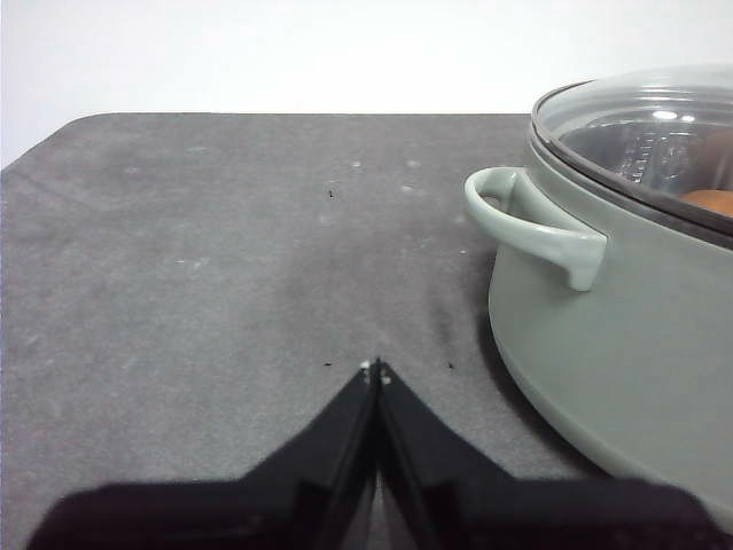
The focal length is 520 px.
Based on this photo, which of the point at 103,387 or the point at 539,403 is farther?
the point at 103,387

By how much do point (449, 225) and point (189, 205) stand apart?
0.23 meters

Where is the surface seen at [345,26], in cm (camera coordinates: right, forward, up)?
(-2.6, 67.6, 32.1)

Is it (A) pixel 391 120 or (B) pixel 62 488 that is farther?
(A) pixel 391 120

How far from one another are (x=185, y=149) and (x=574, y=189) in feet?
1.64

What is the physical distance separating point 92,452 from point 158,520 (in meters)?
0.24

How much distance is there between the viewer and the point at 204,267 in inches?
15.38

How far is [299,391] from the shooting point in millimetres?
287

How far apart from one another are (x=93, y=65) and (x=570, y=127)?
636 mm

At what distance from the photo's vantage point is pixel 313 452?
87 millimetres

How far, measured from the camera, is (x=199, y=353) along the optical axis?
0.31 metres

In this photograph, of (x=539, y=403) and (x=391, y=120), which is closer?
(x=539, y=403)

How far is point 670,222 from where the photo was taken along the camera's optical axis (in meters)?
0.17

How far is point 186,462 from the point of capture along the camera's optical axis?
24.8cm

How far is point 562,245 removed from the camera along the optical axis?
19.2cm

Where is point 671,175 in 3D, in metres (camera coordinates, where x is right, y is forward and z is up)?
(0.191, 0.324, 0.062)

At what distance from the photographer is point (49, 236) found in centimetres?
42.5
